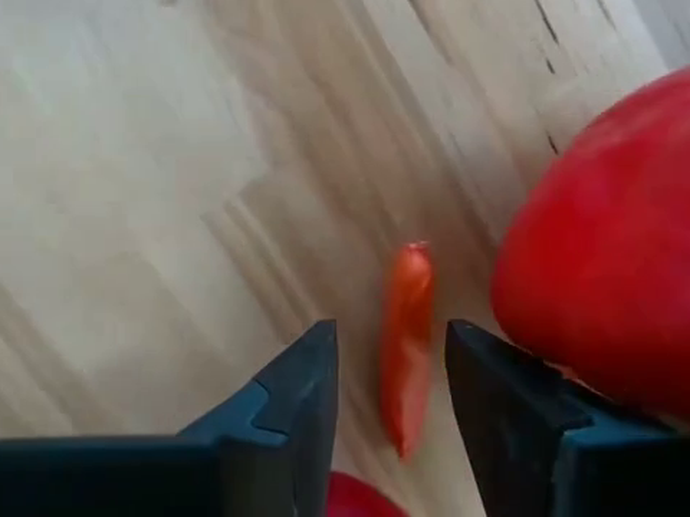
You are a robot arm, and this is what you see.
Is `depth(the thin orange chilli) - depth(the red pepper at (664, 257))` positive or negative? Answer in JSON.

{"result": "positive"}

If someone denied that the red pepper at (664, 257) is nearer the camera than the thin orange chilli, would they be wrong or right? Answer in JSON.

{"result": "wrong"}

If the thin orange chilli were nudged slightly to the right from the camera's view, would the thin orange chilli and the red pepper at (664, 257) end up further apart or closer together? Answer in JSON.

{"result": "closer together"}

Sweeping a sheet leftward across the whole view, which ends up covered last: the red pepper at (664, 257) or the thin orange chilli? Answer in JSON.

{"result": "the thin orange chilli"}

